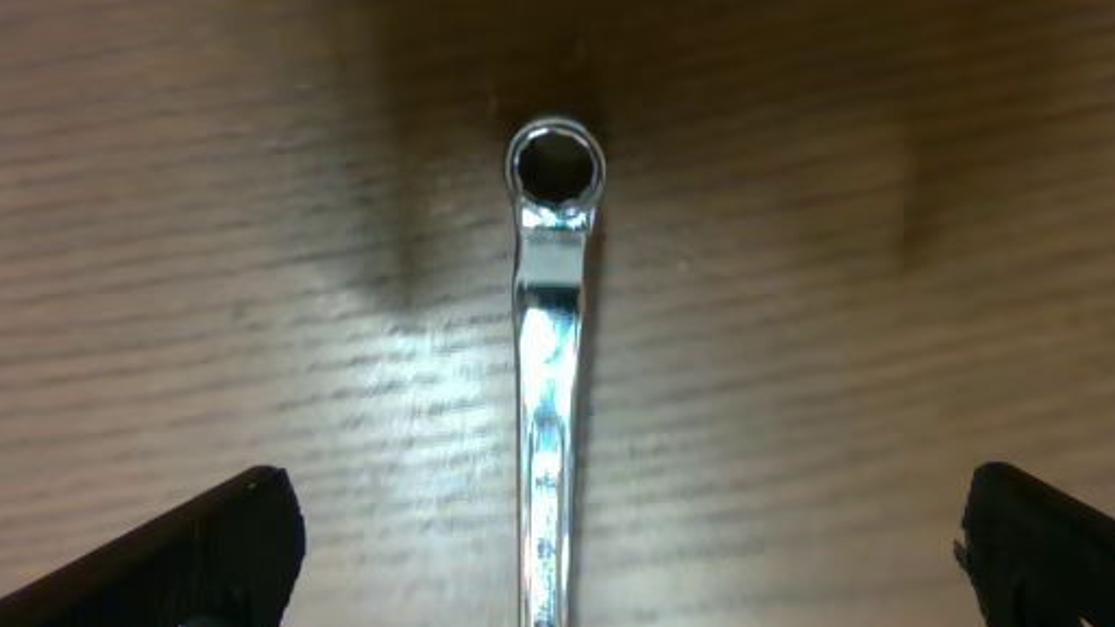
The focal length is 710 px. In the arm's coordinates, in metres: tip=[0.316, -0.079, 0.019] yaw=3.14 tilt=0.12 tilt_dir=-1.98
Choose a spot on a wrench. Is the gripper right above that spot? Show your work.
Wrench: pixel (554, 162)
Where the gripper would land: (609, 396)
Gap right in the picture ~ -0.008 m
Gap up in the picture ~ 0.043 m
Picture right, in the arm's axes = (cos(yaw), sin(yaw)) = (cos(3.14), sin(3.14)) = (-1.000, 0.002)
Picture up, in the arm's axes = (-sin(yaw), cos(yaw)) = (-0.002, -1.000)
Move = gap right * picture right + gap up * picture up = -0.008 * (-1.000, 0.002) + 0.043 * (-0.002, -1.000) = (0.008, -0.043) m
Target = tip + move = (0.316, -0.079) + (0.008, -0.043) = (0.324, -0.122) m
Length of the move = sqrt(0.008**2 + (-0.043)**2) = 0.044 m
Lined up (within 0.02 m)? 0.044 >= 0.02, so no
